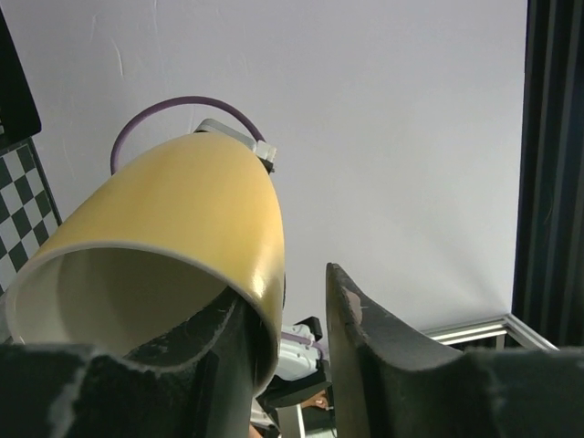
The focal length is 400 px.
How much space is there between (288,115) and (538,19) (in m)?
2.089

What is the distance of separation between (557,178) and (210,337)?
260.9 centimetres

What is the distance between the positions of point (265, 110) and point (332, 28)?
0.188 meters

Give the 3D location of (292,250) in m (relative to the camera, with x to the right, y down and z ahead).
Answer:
(0.001, 0.066, 0.830)

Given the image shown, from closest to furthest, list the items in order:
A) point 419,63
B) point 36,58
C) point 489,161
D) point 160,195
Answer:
point 160,195, point 36,58, point 419,63, point 489,161

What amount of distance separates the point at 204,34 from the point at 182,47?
0.150 feet

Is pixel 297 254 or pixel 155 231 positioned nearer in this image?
pixel 155 231

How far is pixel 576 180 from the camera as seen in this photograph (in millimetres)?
2115

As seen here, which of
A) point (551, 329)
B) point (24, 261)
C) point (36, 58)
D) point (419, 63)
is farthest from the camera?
point (551, 329)

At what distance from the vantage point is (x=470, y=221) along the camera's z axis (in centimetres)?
87.2

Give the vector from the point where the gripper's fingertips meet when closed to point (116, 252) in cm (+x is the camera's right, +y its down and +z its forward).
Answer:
(-6.9, -0.6, 0.7)

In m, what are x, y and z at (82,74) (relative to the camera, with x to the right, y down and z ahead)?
(-0.353, -0.244, 0.664)

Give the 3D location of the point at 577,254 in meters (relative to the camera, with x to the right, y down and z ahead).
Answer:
(1.634, 0.201, 2.222)

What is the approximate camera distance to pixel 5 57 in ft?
1.704

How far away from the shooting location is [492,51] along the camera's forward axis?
0.760 meters

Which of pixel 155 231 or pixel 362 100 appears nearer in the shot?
pixel 155 231

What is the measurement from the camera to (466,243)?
2.915 ft

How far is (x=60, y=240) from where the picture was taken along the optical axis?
0.107 meters

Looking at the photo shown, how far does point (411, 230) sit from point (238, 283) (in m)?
0.799

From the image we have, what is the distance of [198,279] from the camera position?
0.574 feet

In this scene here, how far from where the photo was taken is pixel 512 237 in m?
0.901

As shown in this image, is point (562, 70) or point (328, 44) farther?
point (562, 70)

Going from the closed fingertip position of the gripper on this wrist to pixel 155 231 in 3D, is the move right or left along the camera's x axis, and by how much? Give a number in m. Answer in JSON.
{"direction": "left", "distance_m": 0.037}

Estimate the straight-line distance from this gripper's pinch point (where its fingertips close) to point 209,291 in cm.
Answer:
4.6

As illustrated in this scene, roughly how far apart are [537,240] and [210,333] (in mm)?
2902

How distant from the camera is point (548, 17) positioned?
2066 millimetres

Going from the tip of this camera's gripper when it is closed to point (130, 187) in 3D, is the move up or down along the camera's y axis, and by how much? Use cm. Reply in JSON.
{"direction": "up", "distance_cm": 2.9}
